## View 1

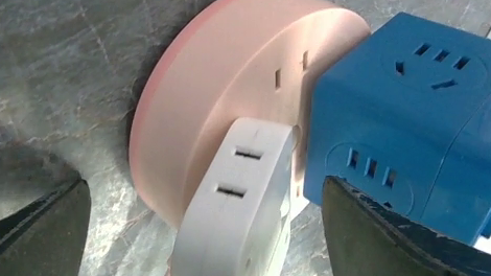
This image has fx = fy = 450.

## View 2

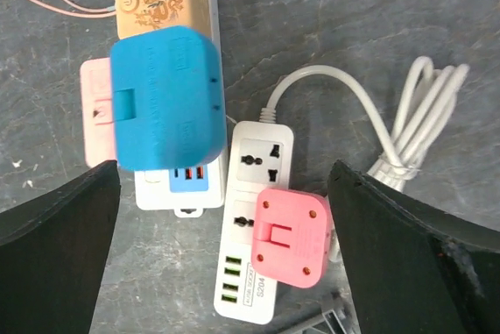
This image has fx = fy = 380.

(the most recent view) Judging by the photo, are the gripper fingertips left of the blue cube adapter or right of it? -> right
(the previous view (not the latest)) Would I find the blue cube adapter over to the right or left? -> right
